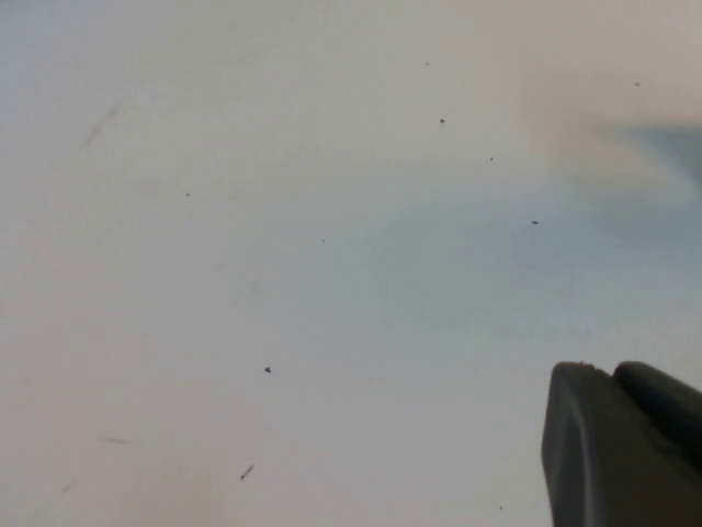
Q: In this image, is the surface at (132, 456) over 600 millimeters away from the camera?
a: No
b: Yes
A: a: No
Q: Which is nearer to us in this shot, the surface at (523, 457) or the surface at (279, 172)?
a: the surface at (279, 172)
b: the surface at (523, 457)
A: b: the surface at (523, 457)
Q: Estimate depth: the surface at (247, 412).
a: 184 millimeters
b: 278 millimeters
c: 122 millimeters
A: b: 278 millimeters
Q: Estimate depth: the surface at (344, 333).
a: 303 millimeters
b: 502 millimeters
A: a: 303 millimeters
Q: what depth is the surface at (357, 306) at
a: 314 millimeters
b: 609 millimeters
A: a: 314 millimeters
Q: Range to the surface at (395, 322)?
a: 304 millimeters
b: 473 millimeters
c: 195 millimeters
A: a: 304 millimeters
